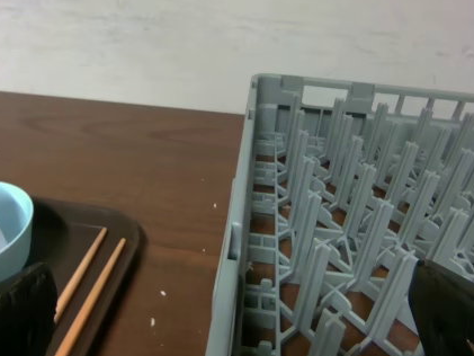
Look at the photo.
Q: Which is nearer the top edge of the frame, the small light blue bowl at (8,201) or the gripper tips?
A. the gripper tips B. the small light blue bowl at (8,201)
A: B. the small light blue bowl at (8,201)
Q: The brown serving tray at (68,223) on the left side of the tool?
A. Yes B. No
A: A. Yes
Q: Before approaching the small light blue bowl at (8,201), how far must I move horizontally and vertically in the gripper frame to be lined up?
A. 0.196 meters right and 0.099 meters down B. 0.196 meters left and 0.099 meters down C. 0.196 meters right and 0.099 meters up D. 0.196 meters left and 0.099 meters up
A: B. 0.196 meters left and 0.099 meters down
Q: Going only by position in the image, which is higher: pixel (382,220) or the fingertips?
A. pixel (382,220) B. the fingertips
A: A. pixel (382,220)
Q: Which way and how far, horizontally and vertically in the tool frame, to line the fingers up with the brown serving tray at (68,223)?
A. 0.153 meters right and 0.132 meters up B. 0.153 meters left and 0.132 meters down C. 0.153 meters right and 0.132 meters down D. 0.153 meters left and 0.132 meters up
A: B. 0.153 meters left and 0.132 meters down
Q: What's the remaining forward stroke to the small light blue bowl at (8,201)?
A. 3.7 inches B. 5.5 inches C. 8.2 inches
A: C. 8.2 inches
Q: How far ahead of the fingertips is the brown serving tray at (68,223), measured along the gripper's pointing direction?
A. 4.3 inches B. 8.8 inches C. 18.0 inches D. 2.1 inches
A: B. 8.8 inches
